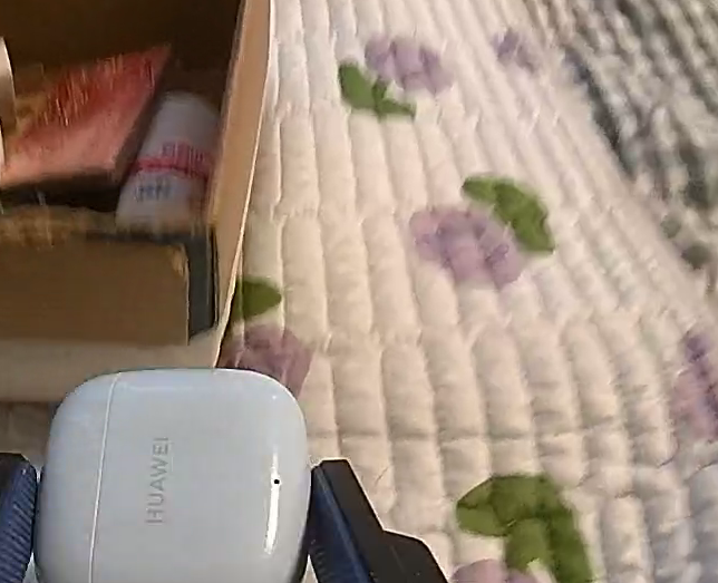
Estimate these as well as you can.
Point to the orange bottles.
Not in the image
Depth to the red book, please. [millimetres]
243 millimeters
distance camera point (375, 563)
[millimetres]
89 millimeters
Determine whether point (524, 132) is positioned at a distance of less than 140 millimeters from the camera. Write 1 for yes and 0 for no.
0
